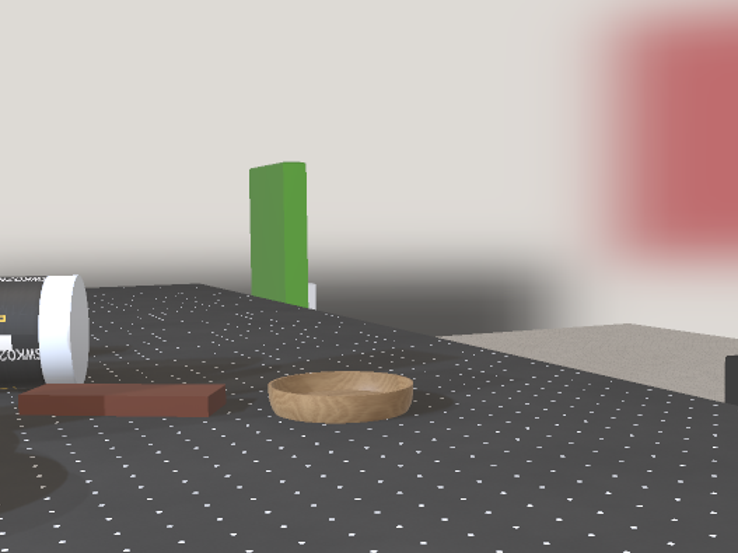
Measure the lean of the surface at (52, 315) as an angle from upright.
22 degrees
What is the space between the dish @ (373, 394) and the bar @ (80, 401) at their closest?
2.3 centimetres
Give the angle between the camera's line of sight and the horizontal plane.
3 degrees
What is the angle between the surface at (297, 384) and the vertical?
6 degrees
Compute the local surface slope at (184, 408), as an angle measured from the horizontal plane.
90 degrees
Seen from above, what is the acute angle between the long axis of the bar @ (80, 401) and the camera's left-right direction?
6 degrees
